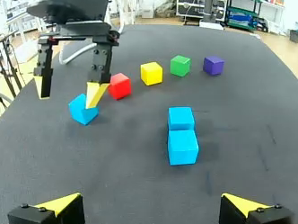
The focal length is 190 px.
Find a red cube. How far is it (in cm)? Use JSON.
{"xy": [119, 85], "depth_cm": 29.9}
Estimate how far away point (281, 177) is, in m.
0.206
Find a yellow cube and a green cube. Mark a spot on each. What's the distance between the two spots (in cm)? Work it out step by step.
Yellow cube: at (152, 72), depth ≈ 32.6 cm
Green cube: at (179, 65), depth ≈ 35.0 cm
Difference across the image ≈ 5.8 cm
Depth difference = 35.0 - 32.6 = 2.4 cm
Distance = sqrt(difference across the image^2 + depth difference^2) = sqrt(5.8^2 + 2.4^2) = 6.3 cm
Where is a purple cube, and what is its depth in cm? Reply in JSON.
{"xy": [214, 65], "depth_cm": 35.6}
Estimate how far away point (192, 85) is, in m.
0.343
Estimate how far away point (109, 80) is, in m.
0.229
